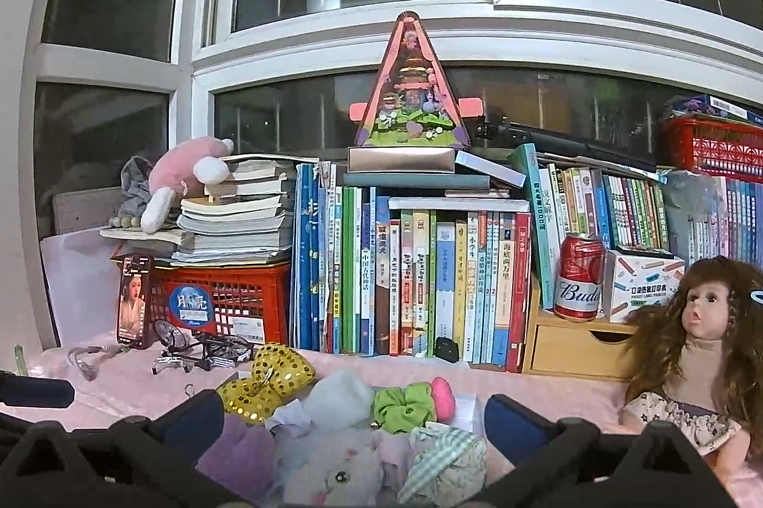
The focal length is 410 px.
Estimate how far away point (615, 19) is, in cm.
50.1
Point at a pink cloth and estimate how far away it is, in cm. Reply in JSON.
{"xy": [112, 400], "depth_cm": 47.3}
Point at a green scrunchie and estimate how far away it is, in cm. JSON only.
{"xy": [401, 410], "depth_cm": 38.6}
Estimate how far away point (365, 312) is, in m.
0.650
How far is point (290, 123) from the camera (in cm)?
91.6
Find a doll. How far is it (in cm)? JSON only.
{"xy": [705, 353], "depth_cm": 33.5}
